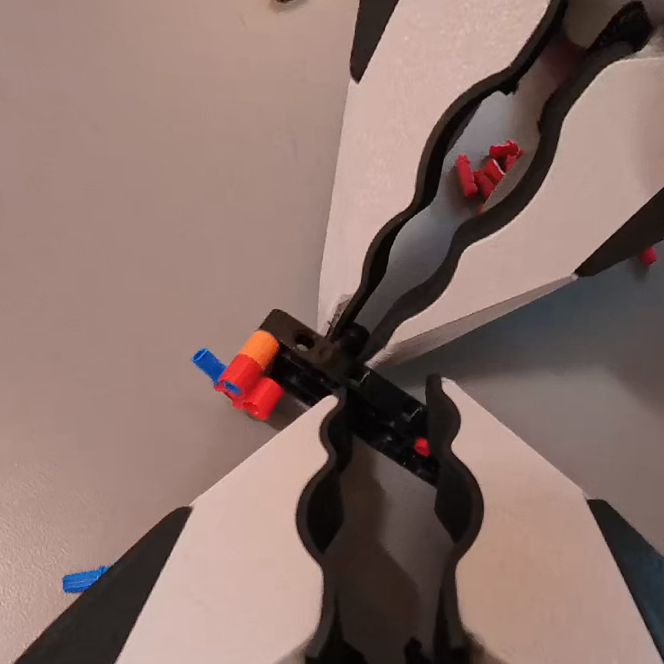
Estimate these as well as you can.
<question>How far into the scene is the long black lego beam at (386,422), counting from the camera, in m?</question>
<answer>0.146</answer>
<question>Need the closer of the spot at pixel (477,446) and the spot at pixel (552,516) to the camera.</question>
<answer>spot at pixel (552,516)</answer>
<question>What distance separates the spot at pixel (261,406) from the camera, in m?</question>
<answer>0.138</answer>
